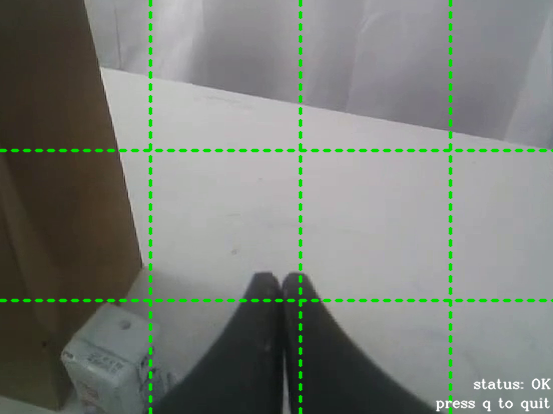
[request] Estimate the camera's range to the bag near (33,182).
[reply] About 277 mm from the camera.
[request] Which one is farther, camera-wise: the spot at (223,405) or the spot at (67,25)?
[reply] It would be the spot at (67,25).
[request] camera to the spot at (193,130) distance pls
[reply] It's about 653 mm away.
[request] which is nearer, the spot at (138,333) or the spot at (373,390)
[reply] The spot at (373,390) is nearer.
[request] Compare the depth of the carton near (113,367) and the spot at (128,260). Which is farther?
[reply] The spot at (128,260) is deeper.
